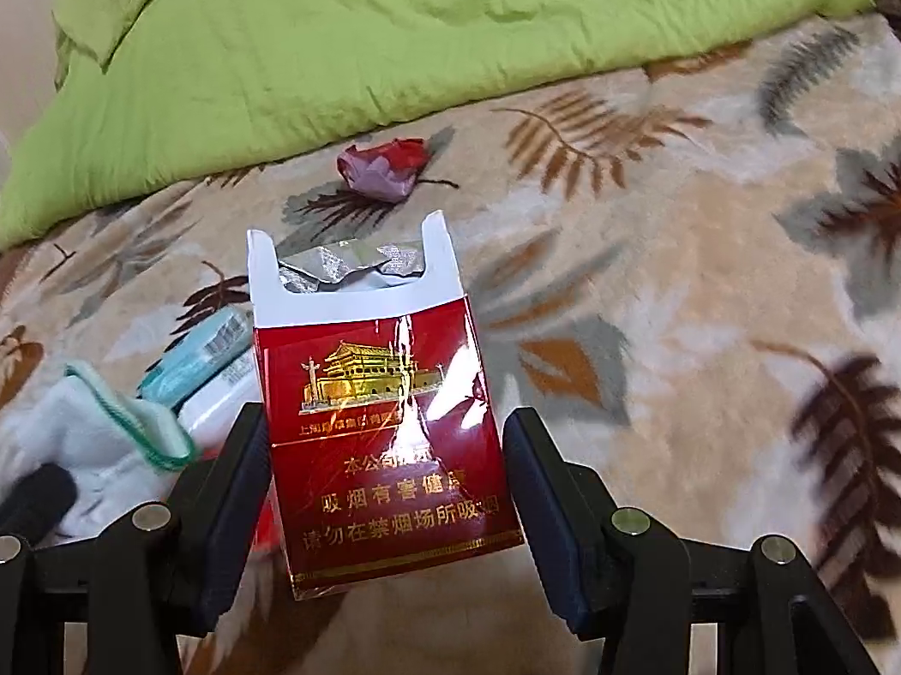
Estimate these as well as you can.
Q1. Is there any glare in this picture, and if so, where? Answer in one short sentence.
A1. Yes, bright reflections show on the shiny front of the red pack, mostly on its right side.

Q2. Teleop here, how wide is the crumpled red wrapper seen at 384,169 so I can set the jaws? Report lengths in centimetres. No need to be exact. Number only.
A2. 6

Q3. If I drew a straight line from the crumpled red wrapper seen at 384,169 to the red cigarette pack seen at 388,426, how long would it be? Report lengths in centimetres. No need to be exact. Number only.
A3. 26

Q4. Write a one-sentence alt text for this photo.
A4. An open red cigarette pack with gold Chinese text sits between two black gripper jaws above a leaf-patterned blanket, with a few small items and a green cover behind it.

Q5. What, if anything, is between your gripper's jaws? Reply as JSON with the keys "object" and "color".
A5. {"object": "cigarette pack", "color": "red and white"}

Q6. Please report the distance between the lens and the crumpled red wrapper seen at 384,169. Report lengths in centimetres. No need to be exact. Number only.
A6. 35

